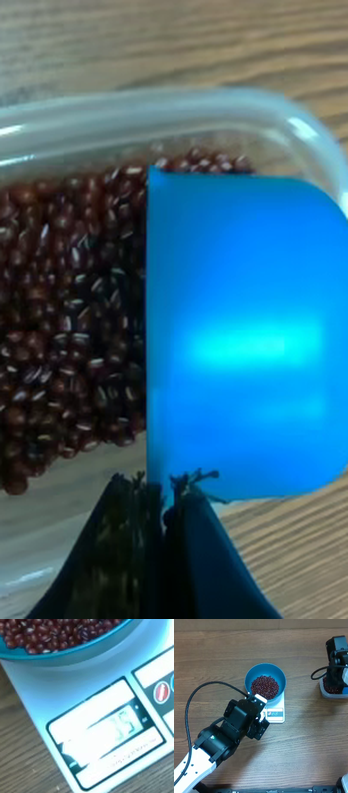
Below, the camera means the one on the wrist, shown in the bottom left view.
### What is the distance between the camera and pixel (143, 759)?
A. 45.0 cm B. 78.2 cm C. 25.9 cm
C.

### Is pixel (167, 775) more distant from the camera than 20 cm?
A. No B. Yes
B.

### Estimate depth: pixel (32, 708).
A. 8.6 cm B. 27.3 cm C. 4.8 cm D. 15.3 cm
B.

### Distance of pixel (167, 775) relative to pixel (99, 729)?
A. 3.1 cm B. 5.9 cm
B.

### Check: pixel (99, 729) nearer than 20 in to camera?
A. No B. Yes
B.

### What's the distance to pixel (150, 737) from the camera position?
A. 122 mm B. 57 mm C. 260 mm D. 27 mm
C.

